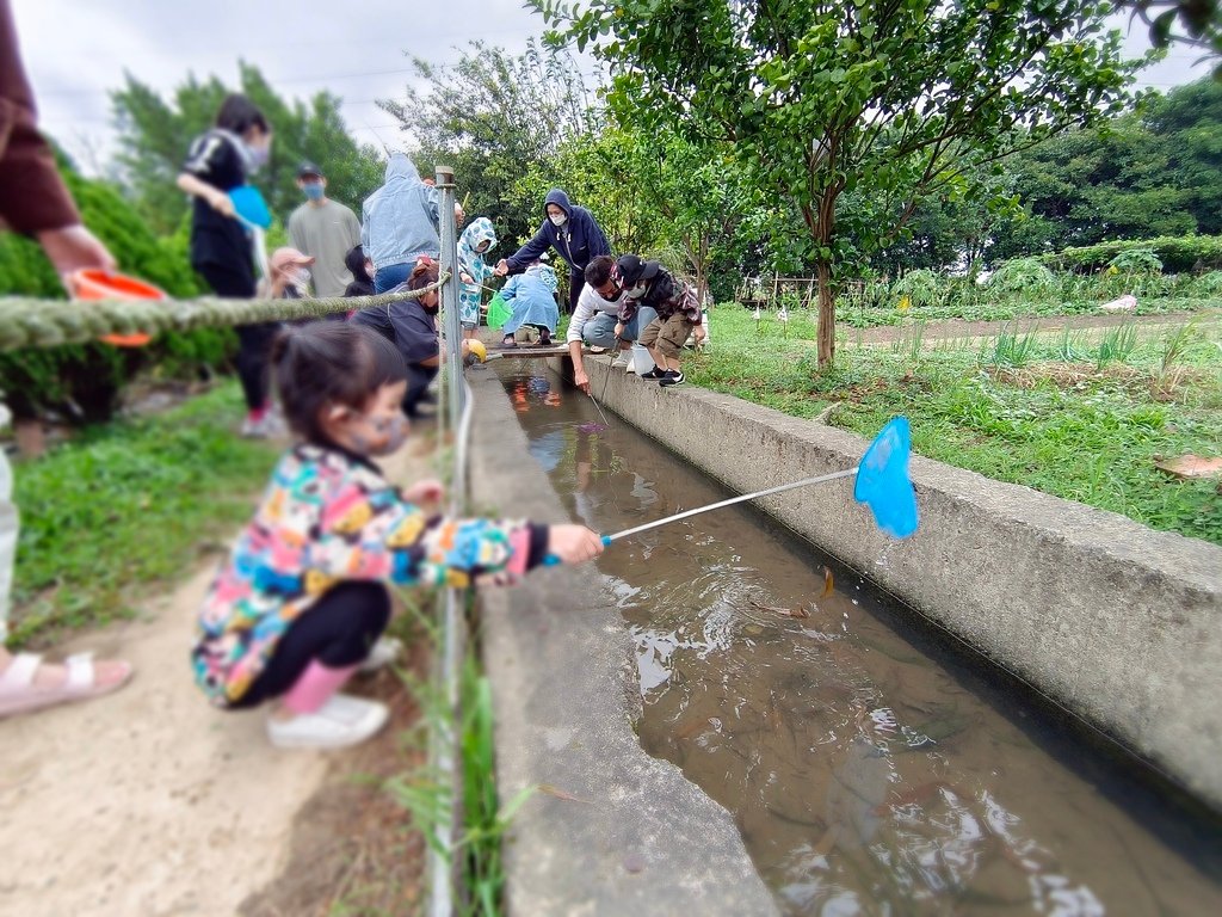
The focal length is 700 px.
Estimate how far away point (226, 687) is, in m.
1.04
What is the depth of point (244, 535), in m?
1.03
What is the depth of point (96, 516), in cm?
98.3
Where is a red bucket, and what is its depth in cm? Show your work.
Pixel: (113, 291)
Endpoints: (79, 270), (152, 336)
Apparent size = √((152 − 79)² + (336 − 270)²) = 98 px
Actual size ≈ 13.6 cm
Distance = focal length × actual size / apparent size = 700 × 13.6 / 98 = 97.1 cm
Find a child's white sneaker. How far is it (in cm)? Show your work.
Pixel: (329, 724)
Endpoints: (267, 737), (389, 712)
Apparent size = √((389 − 267)² + (737 − 712)²) = 125 px
Actual size ≈ 18.7 cm
Distance = focal length × actual size / apparent size = 700 × 18.7 / 125 = 104.7 cm
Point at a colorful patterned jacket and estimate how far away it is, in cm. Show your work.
Pixel: (334, 549)
Endpoints: (199, 615), (544, 527)
Apparent size = √((544 − 199)² + (615 − 527)²) = 356 px
Actual size ≈ 55.0 cm
Distance = focal length × actual size / apparent size = 700 × 55.0 / 356 = 108.1 cm
